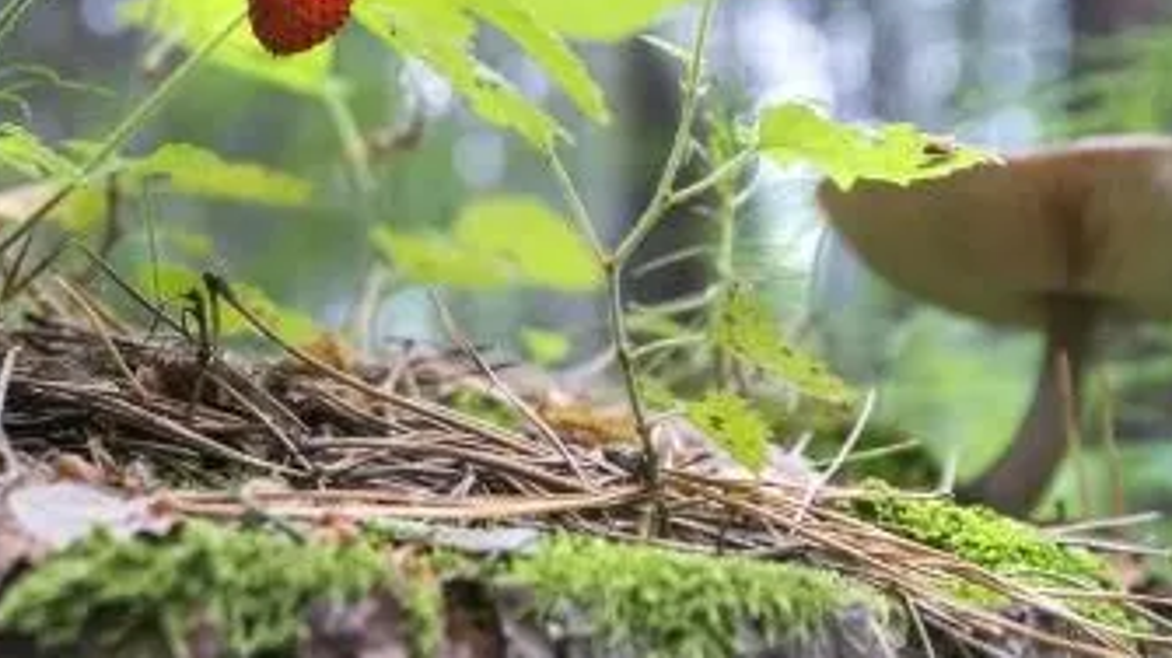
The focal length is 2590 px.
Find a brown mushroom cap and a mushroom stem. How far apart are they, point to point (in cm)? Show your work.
Brown mushroom cap: at (1075, 229), depth ≈ 45.2 cm
Mushroom stem: at (1044, 414), depth ≈ 47.2 cm
Offset across the image ≈ 3.5 cm
Depth offset = 47.2 - 45.2 = 2.0 cm
Straight-line distance = √(offset across the image² + depth offset²) = √(3.5² + 2.0²) = 4.0 cm
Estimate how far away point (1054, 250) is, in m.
0.46
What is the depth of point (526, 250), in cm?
48.2
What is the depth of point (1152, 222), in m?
0.45
